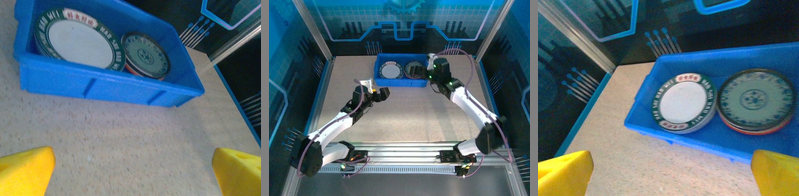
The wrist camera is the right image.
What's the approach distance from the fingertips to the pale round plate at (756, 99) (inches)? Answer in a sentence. The forward offset of the pale round plate at (756, 99) from the gripper's fingertips along the tool axis is 9.5 in.
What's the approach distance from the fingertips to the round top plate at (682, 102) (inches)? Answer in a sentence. The forward offset of the round top plate at (682, 102) from the gripper's fingertips along the tool axis is 12.9 in.
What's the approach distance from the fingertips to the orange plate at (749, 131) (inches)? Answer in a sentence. The forward offset of the orange plate at (749, 131) from the gripper's fingertips along the tool axis is 7.4 in.
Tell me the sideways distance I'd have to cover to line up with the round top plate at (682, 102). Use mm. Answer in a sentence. The arm's lateral step to align the jaws with the round top plate at (682, 102) is 36 mm right.
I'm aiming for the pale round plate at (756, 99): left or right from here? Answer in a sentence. For alignment with the pale round plate at (756, 99), the direction of travel is right.
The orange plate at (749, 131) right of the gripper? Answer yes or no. Yes.
